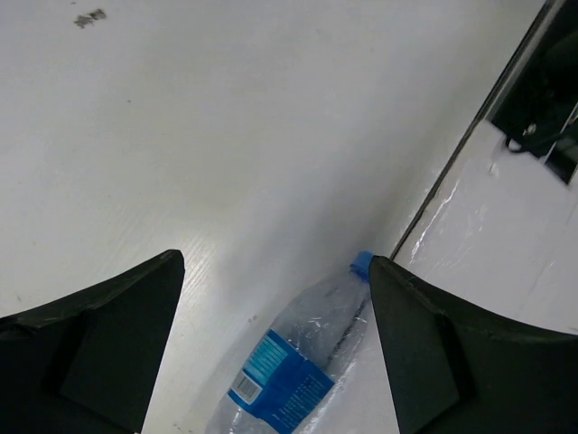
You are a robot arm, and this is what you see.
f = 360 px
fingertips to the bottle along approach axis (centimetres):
4
